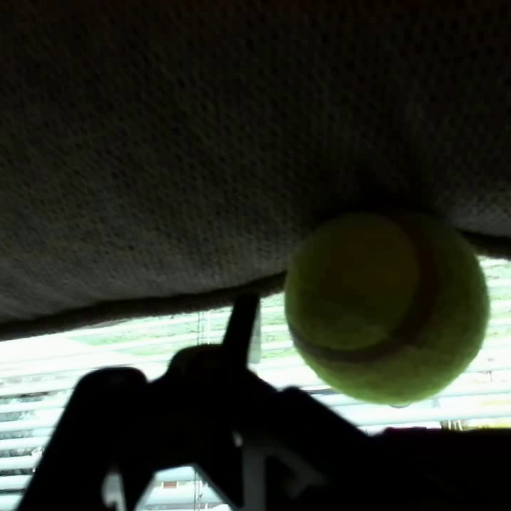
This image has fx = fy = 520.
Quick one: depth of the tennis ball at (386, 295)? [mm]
The camera is 136 mm from the tennis ball at (386, 295).
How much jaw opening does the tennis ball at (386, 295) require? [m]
Close to 0.058 m.
